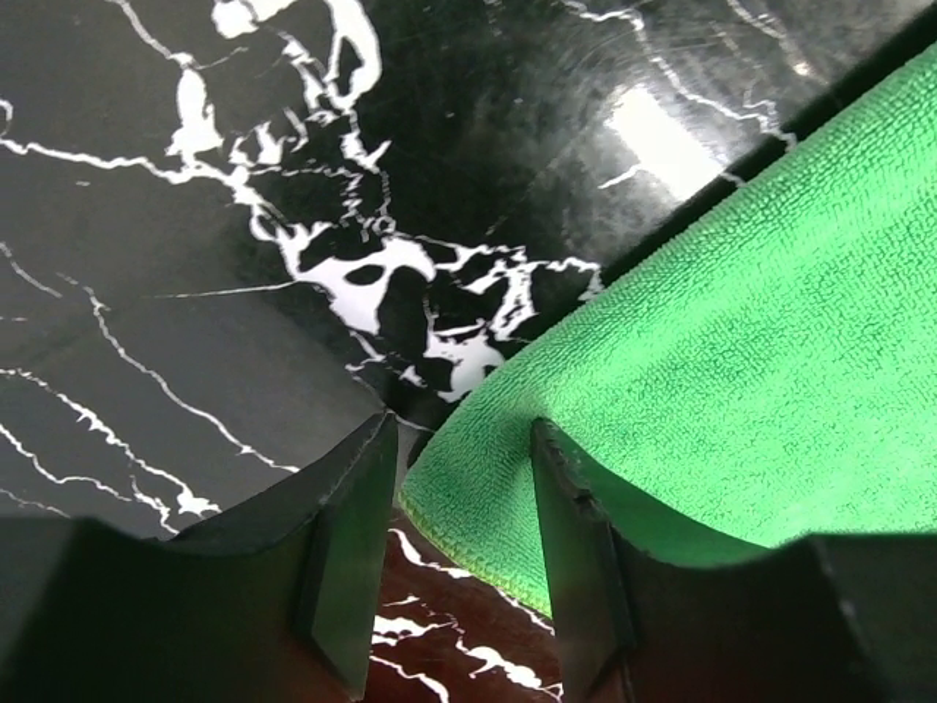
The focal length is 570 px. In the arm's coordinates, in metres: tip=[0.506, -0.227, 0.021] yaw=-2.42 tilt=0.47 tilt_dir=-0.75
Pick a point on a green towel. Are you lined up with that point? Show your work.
Green towel: at (750, 377)
Where the gripper would land: (463, 430)
Offset right in the picture ≈ 0.069 m
Offset up in the picture ≈ 0.018 m
Picture right, in the arm's axes = (cos(yaw), sin(yaw)) = (cos(-2.42), sin(-2.42)) = (-0.751, -0.661)
Picture up, in the arm's axes = (-sin(yaw), cos(yaw)) = (0.661, -0.751)
Move = offset right * picture right + offset up * picture up = 0.069 * (-0.751, -0.661) + 0.018 * (0.661, -0.751) = (-0.040, -0.059) m
Target = tip + move = (0.506, -0.227) + (-0.040, -0.059) = (0.466, -0.286) m
Length of the move = sqrt((-0.040)^2 + (-0.059)^2) = 0.071 m
Lined up (within 0.02 m)? 0.071 >= 0.02, so no
